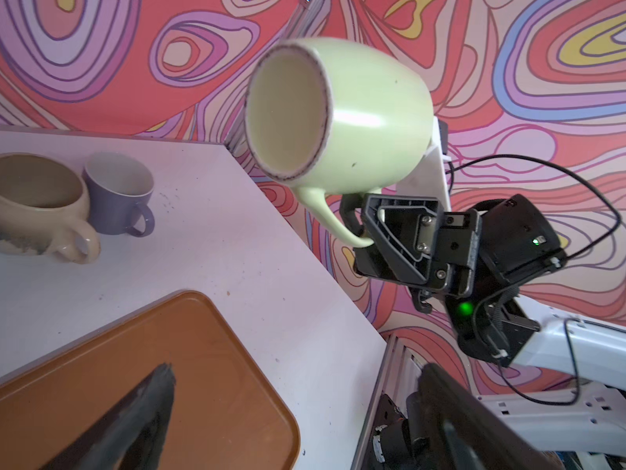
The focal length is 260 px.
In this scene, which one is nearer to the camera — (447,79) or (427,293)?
(427,293)

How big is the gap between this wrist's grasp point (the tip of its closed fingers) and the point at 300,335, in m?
0.435

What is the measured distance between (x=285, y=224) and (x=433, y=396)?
2.130 ft

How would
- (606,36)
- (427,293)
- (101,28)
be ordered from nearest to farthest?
1. (427,293)
2. (101,28)
3. (606,36)

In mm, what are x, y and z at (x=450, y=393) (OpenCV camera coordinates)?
(40, 44, 81)

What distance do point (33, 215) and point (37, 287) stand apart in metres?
0.087

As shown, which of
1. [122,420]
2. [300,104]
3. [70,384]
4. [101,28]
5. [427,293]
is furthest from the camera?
[101,28]

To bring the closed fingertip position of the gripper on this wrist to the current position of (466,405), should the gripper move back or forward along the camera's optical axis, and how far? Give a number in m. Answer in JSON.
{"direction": "back", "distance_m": 0.020}

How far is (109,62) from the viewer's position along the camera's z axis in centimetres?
44.0

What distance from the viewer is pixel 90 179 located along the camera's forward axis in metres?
0.316

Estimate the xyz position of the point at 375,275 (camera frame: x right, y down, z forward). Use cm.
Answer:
(5.4, 3.3, 23.6)

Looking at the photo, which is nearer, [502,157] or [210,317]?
[210,317]

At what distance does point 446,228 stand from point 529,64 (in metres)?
0.504

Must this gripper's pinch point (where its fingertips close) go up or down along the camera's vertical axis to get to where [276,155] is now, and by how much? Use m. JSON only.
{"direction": "up", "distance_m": 0.088}

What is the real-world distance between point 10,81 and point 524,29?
869 millimetres

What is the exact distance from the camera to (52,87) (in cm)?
40.2

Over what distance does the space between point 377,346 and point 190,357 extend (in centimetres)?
45.4

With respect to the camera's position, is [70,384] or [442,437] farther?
[70,384]

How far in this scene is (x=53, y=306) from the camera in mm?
281

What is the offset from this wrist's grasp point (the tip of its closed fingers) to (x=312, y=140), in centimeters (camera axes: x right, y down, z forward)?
(0.6, -9.1, 2.7)

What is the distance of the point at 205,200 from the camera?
0.566 metres

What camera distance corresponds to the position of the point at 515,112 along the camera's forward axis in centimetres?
53.8

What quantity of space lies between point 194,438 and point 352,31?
2.600 feet

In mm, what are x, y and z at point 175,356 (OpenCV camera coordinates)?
(-181, 149, 334)

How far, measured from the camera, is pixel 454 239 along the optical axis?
0.219 m

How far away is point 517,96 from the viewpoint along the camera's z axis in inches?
20.95

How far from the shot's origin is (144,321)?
0.334 meters
